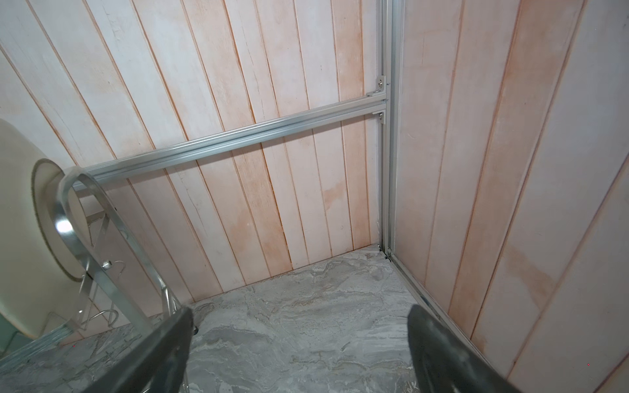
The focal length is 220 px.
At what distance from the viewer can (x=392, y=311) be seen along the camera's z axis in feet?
1.58

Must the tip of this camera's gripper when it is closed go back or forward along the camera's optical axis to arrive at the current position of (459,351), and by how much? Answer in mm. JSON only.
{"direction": "back", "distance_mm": 28}

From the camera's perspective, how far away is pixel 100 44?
0.37 metres

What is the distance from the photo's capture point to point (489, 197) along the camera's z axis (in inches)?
12.37

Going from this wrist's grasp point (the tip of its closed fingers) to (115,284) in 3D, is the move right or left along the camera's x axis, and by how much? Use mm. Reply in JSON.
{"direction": "left", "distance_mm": 216}

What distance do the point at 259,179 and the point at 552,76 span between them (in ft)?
1.52

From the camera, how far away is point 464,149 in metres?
0.34

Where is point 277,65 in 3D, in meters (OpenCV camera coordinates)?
(-0.048, -0.237, 0.436)

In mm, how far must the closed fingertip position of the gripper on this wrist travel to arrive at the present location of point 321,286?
502

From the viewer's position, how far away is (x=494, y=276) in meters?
0.33

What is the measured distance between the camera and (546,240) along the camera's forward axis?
25.8 cm

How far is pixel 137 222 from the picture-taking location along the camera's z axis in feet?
1.62

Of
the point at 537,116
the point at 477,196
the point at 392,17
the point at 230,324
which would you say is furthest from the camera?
the point at 230,324

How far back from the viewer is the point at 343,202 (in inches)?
22.79

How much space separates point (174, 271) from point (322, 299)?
37.8 centimetres

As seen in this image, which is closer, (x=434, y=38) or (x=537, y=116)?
(x=537, y=116)

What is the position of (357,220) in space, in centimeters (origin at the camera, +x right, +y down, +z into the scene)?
(15.5, 7.0, 61.2)

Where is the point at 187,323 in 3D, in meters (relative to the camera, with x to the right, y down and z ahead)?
(-0.047, 0.050, 0.091)

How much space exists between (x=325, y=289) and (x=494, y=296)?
0.33 metres

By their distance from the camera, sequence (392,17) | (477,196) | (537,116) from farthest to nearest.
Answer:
1. (392,17)
2. (477,196)
3. (537,116)

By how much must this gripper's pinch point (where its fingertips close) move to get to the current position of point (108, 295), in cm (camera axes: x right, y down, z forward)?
(-22.2, 5.8, 15.7)

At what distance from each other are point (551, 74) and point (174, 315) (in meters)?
0.37

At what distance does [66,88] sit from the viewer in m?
0.38

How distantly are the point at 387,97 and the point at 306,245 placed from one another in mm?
392

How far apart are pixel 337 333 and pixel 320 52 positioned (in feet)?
1.78

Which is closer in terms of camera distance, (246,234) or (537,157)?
(537,157)

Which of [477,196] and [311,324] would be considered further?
[311,324]
